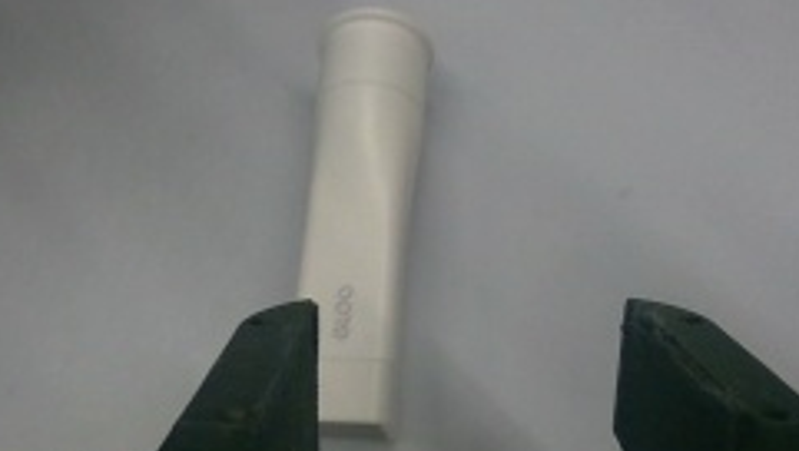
Work out how far the white tube is from the camera's viewpoint. Reply in plain English.

Roughly 0.146 m from the viewpoint.

Find the true width of the white tube. Reply in plain English.

It's about 0.018 m across.

